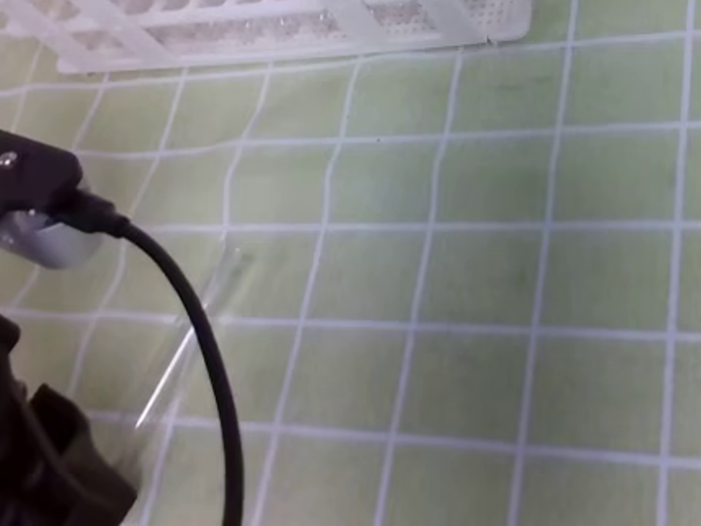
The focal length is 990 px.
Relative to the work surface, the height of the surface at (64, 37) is 2.6 centimetres.
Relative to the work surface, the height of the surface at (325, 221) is 0.0 centimetres.
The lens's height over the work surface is 31.5 centimetres.
